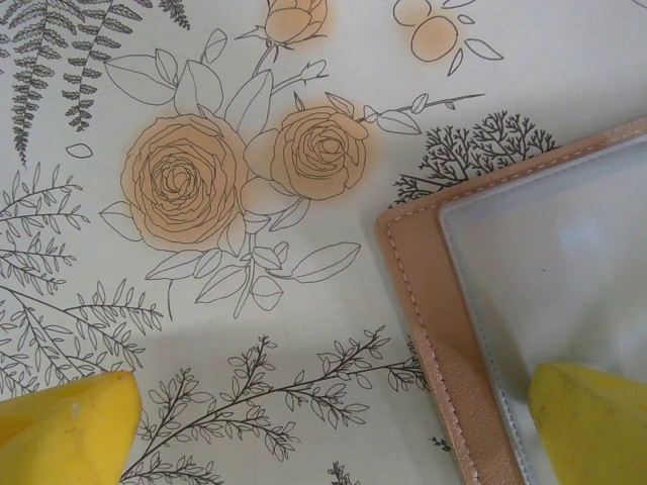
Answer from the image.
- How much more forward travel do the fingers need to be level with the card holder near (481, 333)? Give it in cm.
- 1.2 cm
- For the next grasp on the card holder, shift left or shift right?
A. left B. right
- B
